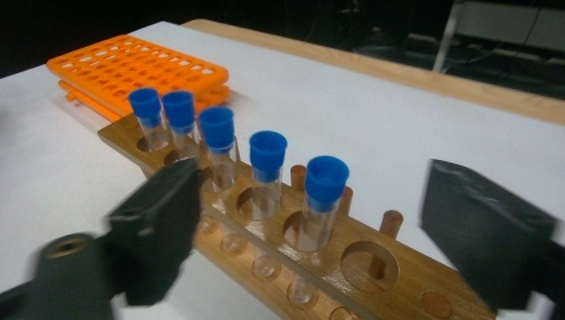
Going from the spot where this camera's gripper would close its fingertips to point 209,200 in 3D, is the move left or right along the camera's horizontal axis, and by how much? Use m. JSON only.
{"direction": "left", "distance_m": 0.046}

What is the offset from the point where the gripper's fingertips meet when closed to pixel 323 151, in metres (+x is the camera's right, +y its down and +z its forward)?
(0.034, -0.015, 0.189)

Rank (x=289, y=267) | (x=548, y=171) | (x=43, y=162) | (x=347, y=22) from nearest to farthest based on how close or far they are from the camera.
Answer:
(x=289, y=267) < (x=548, y=171) < (x=43, y=162) < (x=347, y=22)

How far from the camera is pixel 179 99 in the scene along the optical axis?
0.508 feet

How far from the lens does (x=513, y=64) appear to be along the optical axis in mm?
1651

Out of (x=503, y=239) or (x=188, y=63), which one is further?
(x=188, y=63)

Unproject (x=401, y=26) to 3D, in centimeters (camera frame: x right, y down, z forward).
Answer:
(66.3, -74.0, 159.6)

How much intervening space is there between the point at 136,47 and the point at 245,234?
1.316ft

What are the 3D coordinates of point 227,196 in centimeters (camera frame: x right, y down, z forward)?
(-2.9, 1.9, 15.1)

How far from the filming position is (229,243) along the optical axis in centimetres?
21.0

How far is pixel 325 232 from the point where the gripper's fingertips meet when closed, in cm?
2.9

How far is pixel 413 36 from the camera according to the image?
2044mm

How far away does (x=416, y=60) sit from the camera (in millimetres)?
1801

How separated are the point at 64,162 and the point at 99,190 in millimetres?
73

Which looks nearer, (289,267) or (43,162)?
(289,267)

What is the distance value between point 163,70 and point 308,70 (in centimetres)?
20.4

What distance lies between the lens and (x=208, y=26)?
2.181 feet

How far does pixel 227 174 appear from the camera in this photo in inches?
5.98

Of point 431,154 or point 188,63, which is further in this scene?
point 188,63

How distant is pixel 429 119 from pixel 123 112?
0.333m

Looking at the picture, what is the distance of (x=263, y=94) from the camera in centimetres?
39.1

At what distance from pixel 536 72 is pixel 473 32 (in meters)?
0.498

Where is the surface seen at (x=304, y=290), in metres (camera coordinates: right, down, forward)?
(0.014, 0.080, 0.178)

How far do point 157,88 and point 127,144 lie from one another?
0.155 metres

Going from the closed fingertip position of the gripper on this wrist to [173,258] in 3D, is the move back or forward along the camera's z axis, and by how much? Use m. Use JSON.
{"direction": "back", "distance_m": 0.040}

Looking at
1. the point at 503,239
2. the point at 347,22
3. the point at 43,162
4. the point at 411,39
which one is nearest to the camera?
the point at 503,239

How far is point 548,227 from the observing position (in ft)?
0.189
